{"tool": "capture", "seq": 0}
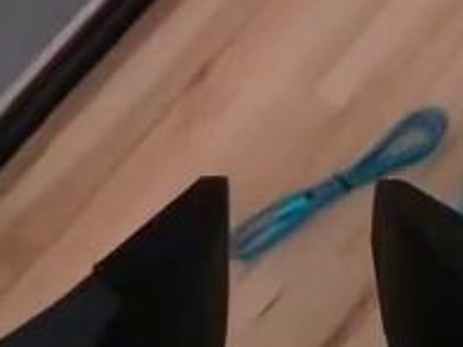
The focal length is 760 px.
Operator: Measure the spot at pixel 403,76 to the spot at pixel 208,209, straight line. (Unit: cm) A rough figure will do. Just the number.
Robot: 41
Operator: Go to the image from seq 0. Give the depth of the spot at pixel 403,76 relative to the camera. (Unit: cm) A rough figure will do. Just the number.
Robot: 48
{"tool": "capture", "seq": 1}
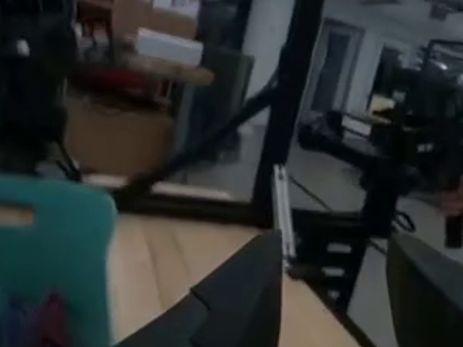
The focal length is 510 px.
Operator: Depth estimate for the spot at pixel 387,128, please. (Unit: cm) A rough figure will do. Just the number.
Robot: 84
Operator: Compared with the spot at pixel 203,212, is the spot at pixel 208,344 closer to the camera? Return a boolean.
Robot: true
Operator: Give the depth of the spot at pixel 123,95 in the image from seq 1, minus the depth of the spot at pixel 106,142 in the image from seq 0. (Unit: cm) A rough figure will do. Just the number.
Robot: 192
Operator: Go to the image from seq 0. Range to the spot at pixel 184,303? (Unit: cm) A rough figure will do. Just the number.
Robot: 7
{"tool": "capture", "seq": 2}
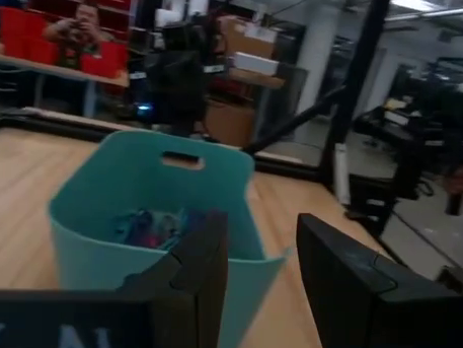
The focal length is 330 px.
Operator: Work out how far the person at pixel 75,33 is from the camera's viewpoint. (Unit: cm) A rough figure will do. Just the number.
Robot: 209
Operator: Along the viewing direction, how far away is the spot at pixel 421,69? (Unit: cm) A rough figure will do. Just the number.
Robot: 460
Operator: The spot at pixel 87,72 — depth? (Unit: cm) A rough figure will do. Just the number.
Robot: 207
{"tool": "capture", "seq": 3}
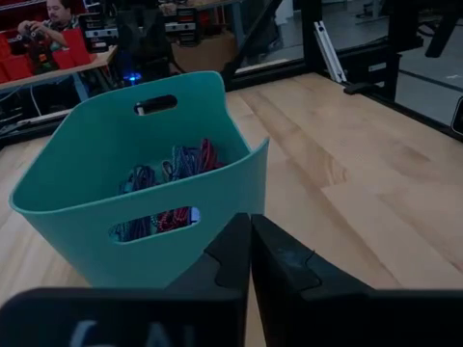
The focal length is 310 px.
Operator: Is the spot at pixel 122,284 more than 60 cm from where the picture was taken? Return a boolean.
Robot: false
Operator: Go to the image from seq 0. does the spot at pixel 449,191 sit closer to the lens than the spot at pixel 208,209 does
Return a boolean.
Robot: false
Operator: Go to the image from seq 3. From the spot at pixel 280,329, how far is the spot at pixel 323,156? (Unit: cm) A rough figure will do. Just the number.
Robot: 37
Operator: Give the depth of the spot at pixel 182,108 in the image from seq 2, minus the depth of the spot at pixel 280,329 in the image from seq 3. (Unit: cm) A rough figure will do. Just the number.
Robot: 65
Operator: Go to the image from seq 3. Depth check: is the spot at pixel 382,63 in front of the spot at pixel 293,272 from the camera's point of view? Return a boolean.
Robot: false
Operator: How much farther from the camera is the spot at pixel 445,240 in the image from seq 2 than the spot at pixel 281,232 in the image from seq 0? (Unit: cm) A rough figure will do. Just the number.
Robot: 242
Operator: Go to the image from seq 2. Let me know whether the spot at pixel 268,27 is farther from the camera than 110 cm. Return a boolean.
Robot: true
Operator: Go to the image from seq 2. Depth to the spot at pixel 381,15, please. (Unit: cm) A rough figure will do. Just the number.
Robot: 69
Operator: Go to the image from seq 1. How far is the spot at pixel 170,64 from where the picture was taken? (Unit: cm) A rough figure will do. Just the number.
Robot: 232
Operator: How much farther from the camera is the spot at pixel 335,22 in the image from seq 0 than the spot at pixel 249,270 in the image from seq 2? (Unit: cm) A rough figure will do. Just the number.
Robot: 27
